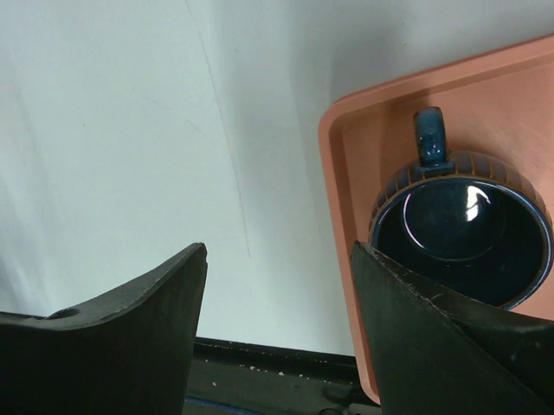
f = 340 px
The distance separating the mug from the fingertips is one hundred twenty-two millimetres.
The range from the camera to the orange tray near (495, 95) is one hundred ninety-one millimetres.
The lateral move that lines the hand up with the orange tray is one hundred twenty-four millimetres right.
